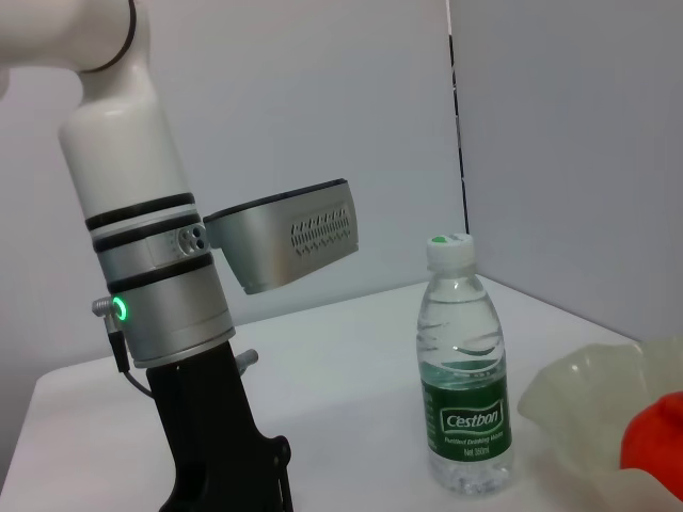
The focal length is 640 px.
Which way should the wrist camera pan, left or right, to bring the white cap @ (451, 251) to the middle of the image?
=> right
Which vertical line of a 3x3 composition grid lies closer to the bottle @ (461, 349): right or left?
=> right
